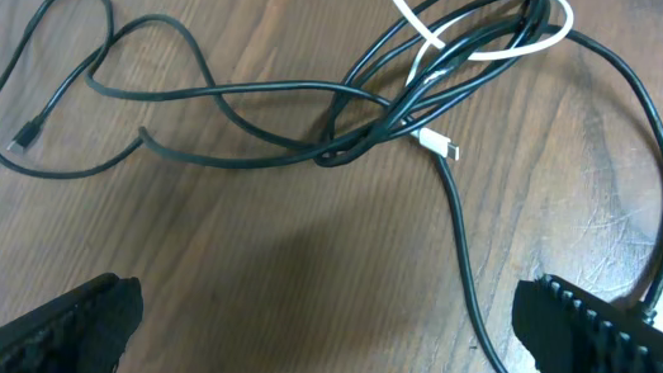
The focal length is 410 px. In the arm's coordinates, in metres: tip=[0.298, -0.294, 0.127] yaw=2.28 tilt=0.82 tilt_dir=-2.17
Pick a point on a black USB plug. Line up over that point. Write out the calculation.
Black USB plug: at (27, 135)
Where the gripper would land: (393, 297)
Gap right in the picture ≈ -0.275 m
Gap up in the picture ≈ 0.114 m
Picture right, in the arm's axes = (cos(yaw), sin(yaw)) = (cos(2.28), sin(2.28)) = (-0.651, 0.759)
Picture up, in the arm's axes = (-sin(yaw), cos(yaw)) = (-0.759, -0.651)
Move = gap right × picture right + gap up × picture up = -0.275 × (-0.651, 0.759) + 0.114 × (-0.759, -0.651) = (0.092, -0.283) m
Goal = tip + move = (0.298, -0.294) + (0.092, -0.283) = (0.390, -0.577) m
Distance to move = √(0.092² + (-0.283)²) = 0.298 m
Lined up before the move (within 0.02 m)? 0.298 ≥ 0.02, so no
